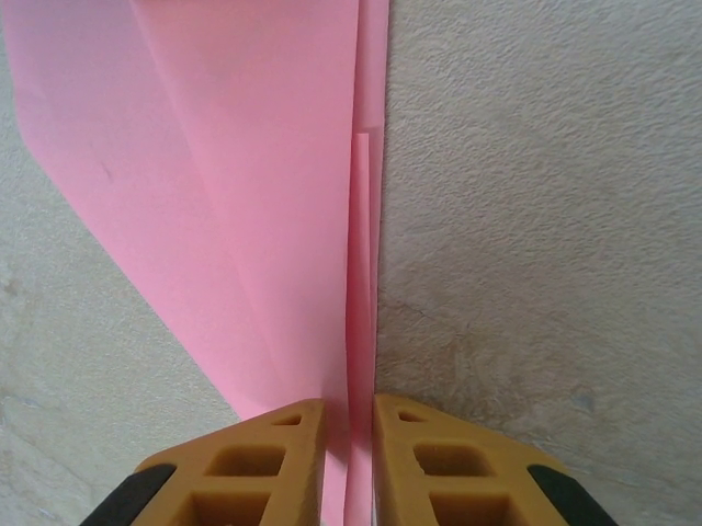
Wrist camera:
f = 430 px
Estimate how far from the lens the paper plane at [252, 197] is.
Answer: About 9.0cm from the camera.
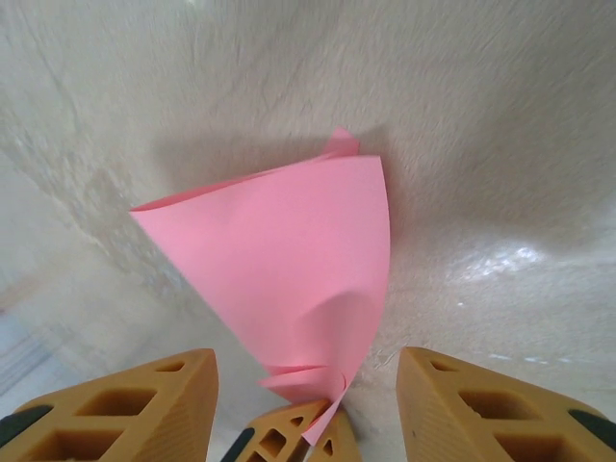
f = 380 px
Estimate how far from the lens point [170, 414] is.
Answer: About 6.6cm from the camera.
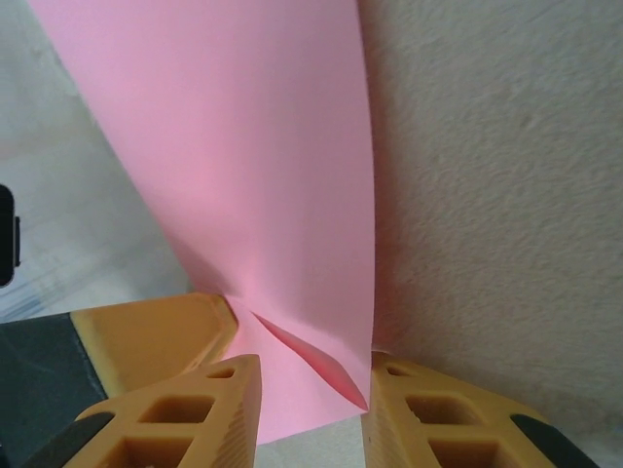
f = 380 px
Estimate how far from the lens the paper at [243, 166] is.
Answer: About 9.7cm from the camera.
